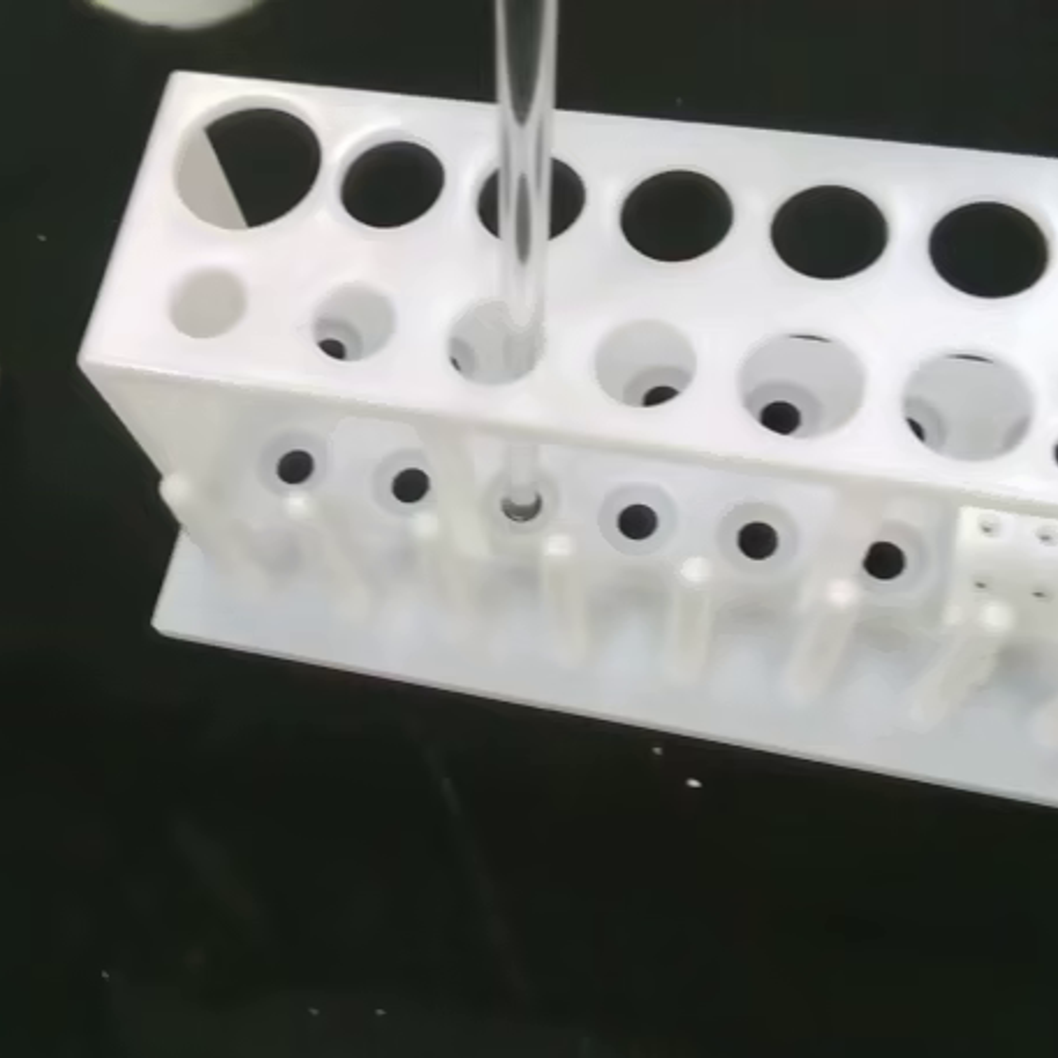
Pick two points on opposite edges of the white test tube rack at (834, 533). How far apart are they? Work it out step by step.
Physical span: about 13.2 cm
Edge pixels: (597, 716), (657, 122)
Apparent span = sqrt((657 - 597)^2 + (716 - 122)^2) = 597 px
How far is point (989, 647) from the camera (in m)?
0.265
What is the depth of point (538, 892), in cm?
31.9
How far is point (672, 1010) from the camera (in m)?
0.306
